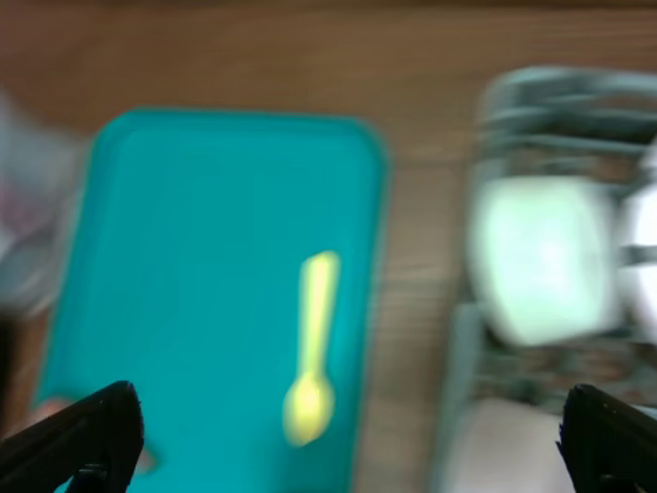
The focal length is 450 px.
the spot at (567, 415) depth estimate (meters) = 0.092
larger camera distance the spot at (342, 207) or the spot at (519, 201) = spot at (342, 207)
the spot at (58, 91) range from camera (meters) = 0.509
